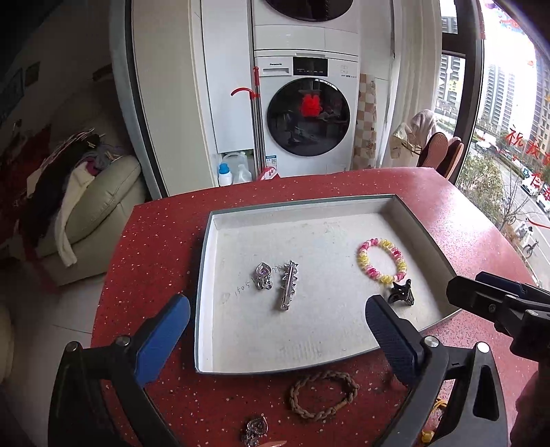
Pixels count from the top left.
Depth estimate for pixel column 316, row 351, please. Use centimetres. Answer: Approx. 18 cm
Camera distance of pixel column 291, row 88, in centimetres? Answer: Approx. 94 cm
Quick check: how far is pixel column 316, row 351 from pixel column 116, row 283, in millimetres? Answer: Approx. 284 mm
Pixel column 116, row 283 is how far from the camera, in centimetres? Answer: Approx. 24 cm
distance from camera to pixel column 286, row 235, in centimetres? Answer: Approx. 29 cm
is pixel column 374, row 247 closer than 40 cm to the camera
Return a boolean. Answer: True
